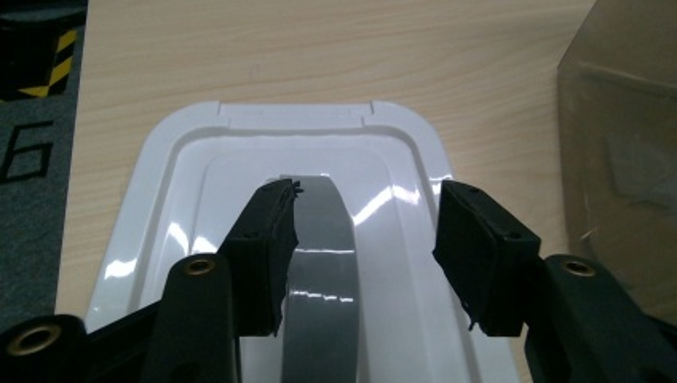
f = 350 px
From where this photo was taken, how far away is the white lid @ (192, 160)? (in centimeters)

approximately 19.7 centimeters

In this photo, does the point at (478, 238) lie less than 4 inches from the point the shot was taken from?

yes

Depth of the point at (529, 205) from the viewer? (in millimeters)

approximately 196 millimeters

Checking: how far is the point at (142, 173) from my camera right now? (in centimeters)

approximately 18.1 centimeters

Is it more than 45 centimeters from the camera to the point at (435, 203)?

no

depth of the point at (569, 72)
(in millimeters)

approximately 251 millimeters

